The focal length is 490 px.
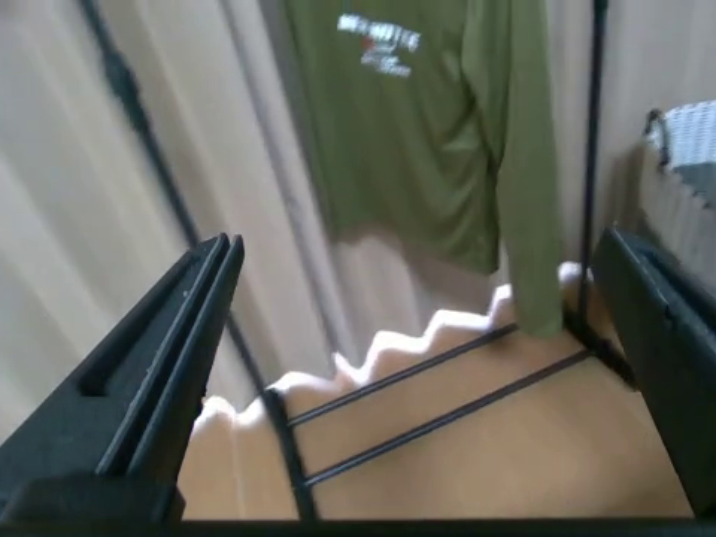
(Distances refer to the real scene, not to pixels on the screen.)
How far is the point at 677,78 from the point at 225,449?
1.330 metres

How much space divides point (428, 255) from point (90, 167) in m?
0.689

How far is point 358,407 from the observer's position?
3.803 feet

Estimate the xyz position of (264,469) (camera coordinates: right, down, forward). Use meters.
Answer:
(-0.205, 0.445, 1.091)

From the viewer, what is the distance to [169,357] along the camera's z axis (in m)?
0.125

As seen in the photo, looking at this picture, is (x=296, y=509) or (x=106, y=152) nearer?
(x=106, y=152)

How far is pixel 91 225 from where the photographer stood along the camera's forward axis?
887 mm

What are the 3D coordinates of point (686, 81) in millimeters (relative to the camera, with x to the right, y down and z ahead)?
(745, -425, 1070)

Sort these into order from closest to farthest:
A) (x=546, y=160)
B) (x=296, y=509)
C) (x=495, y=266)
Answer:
(x=546, y=160) < (x=495, y=266) < (x=296, y=509)

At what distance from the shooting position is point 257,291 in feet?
3.572

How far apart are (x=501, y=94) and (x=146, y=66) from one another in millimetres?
564

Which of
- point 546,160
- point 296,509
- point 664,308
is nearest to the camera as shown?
point 664,308

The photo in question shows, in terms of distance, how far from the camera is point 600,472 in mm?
931

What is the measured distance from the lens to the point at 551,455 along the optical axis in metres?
0.976

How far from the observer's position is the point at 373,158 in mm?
847

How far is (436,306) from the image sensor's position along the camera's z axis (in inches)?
48.43

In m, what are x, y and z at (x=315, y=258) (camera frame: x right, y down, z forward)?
(-0.087, -0.020, 1.016)

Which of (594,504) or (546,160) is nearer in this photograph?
(546,160)

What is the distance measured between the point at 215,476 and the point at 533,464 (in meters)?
0.688

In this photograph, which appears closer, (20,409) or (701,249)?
(701,249)

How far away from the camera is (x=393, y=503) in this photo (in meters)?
0.973

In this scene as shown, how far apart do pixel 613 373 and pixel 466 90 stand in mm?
784

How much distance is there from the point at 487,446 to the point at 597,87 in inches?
29.54
